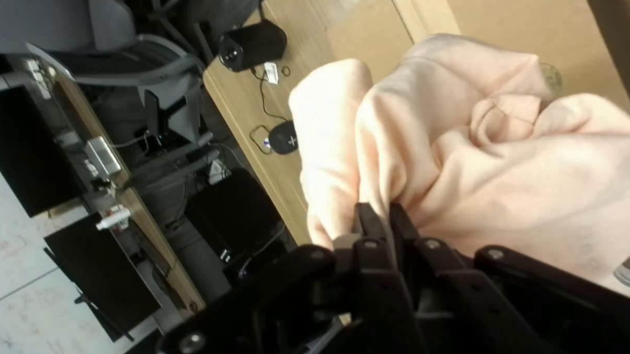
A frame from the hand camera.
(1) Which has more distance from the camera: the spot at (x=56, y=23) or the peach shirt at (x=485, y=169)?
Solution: spot at (x=56, y=23)
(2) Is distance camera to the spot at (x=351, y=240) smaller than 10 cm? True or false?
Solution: False.
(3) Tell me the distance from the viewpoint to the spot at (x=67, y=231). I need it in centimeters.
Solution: 259.7
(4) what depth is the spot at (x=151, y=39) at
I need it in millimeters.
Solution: 2045
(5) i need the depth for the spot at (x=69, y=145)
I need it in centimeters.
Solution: 279.7
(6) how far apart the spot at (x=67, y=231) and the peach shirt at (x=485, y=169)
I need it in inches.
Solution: 119.4
